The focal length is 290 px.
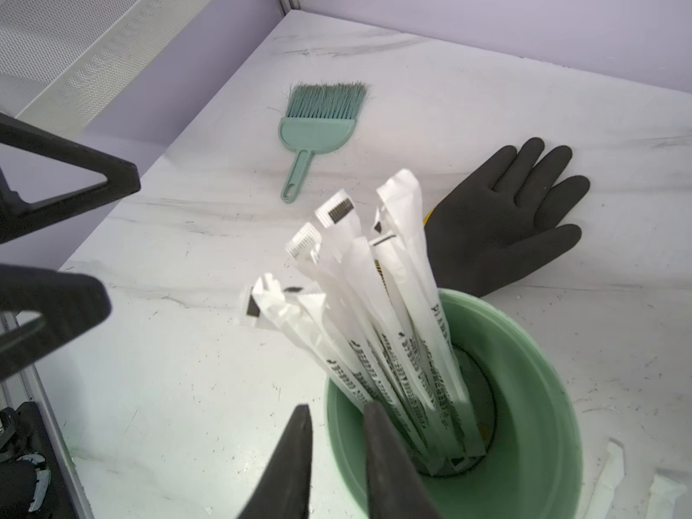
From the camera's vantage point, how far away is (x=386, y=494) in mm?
63

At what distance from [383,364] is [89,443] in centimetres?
40.2

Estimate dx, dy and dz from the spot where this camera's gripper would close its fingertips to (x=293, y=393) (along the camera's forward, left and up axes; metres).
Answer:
(0.203, 0.051, -0.079)

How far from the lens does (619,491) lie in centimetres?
22.3

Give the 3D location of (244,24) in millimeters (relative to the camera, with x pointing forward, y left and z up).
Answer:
(528, 190, 409)

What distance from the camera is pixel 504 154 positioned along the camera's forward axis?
31.6cm

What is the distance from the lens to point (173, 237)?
0.418 metres

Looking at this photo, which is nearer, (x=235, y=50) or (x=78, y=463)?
(x=78, y=463)

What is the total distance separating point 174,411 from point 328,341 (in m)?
0.302

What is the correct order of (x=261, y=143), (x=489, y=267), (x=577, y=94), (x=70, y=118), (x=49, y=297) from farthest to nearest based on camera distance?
1. (x=261, y=143)
2. (x=577, y=94)
3. (x=70, y=118)
4. (x=489, y=267)
5. (x=49, y=297)

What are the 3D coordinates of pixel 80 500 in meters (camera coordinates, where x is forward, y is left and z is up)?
(0.310, 0.290, -0.245)

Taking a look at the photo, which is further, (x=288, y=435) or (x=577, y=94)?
(x=577, y=94)

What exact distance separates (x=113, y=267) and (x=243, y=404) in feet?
0.988

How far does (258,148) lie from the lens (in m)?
0.442

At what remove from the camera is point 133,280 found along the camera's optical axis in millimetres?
408

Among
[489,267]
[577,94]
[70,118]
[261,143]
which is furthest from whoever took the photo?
[261,143]

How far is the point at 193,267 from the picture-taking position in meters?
0.389

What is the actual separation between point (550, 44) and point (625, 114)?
0.425ft

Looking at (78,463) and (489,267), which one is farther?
(78,463)

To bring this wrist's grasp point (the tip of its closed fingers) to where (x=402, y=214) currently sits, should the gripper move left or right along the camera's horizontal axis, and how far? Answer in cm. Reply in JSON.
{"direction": "right", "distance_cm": 2.4}

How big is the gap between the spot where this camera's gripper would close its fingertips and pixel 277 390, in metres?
0.233

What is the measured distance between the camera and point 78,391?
362 mm

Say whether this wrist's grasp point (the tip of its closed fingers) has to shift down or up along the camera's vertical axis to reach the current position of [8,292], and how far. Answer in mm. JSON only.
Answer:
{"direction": "up", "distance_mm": 41}

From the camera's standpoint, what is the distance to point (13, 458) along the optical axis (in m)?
0.334

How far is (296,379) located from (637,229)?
0.352m

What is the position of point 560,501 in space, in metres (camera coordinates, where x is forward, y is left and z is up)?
(0.116, -0.081, -0.085)

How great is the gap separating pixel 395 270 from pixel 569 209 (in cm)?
26.6
